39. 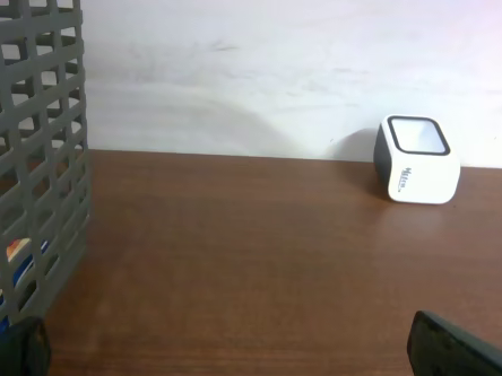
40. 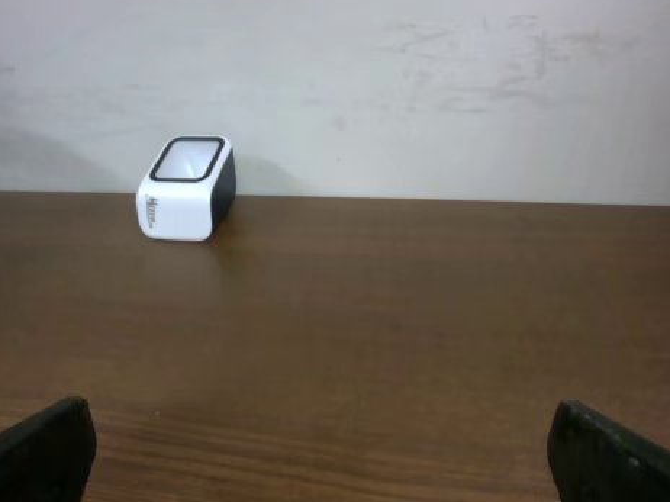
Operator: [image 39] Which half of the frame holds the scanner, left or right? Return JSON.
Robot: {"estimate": "right"}
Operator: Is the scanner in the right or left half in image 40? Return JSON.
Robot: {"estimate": "left"}
